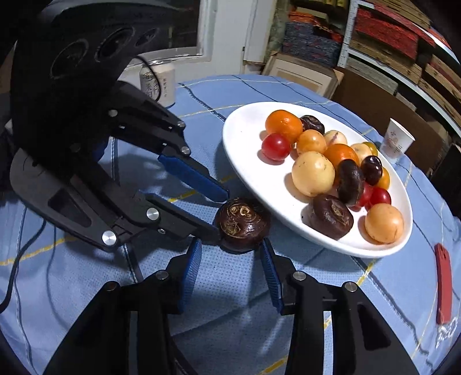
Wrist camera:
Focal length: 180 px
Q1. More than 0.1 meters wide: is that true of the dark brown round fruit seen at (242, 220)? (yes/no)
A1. No.

